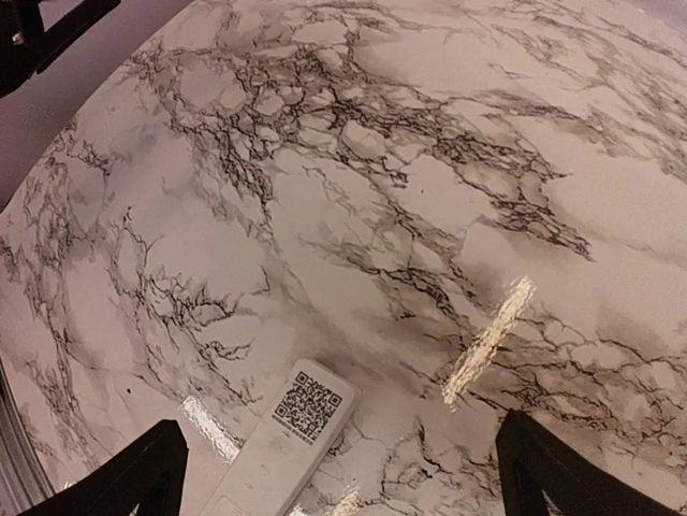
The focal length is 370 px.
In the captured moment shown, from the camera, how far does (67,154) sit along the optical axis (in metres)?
0.348

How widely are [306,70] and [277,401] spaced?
25.6 cm

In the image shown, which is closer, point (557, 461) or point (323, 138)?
point (557, 461)

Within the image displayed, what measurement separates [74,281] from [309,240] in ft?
0.715

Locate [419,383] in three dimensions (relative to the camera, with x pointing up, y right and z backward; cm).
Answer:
(-6.6, 4.3, -18.0)

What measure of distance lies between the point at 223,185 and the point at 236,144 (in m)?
0.037

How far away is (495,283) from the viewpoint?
0.620 feet

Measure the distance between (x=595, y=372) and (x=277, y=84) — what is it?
0.308 m

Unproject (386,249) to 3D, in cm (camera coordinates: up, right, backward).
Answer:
(0.3, 3.0, -21.1)

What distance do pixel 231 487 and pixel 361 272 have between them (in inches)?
5.46

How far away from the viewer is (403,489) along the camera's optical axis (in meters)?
0.161

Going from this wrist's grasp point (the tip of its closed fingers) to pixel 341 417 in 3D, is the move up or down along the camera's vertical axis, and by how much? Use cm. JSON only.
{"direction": "down", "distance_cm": 2.5}

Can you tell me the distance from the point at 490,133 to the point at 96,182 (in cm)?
34.8

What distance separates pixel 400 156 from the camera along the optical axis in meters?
0.232

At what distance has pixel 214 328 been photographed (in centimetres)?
21.9

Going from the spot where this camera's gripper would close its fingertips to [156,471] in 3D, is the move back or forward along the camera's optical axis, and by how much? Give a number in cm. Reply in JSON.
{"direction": "back", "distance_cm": 1.9}

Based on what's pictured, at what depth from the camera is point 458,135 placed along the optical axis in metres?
0.228

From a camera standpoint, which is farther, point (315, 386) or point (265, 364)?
point (265, 364)

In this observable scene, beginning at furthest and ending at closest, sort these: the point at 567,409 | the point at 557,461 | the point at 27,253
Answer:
1. the point at 27,253
2. the point at 567,409
3. the point at 557,461

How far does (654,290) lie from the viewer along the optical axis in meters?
0.160

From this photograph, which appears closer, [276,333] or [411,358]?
[411,358]

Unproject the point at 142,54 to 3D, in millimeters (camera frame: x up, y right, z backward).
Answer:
(260, -250, -387)

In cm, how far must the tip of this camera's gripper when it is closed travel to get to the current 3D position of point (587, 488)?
6.4

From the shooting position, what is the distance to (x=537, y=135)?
0.214 metres

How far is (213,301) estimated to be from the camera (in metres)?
0.226

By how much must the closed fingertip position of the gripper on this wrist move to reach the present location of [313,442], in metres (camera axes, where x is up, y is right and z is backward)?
(-0.038, -0.012, -0.067)

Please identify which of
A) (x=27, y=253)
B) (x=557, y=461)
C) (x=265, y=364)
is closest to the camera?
(x=557, y=461)
